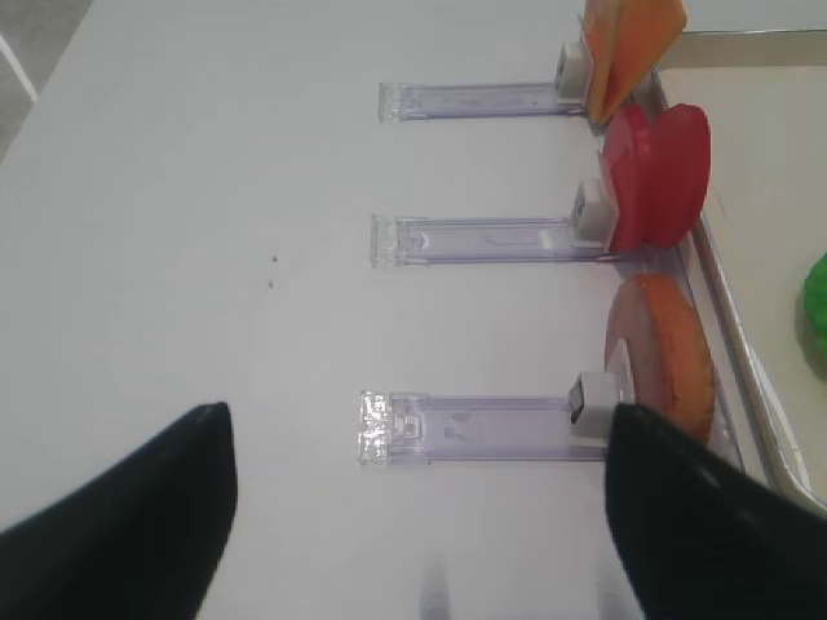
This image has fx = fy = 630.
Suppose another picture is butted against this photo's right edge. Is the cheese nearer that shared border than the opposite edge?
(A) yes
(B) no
(A)
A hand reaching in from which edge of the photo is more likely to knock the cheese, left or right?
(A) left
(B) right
(B)
